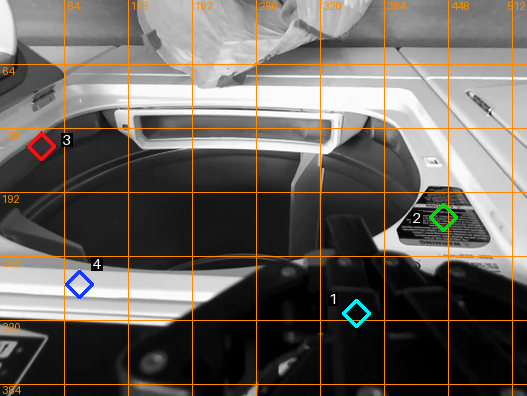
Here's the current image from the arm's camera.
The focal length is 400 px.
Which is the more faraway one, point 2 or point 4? Point 2
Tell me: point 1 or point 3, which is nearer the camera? Point 1
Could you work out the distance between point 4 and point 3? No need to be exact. 374 mm
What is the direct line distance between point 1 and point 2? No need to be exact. 338 mm
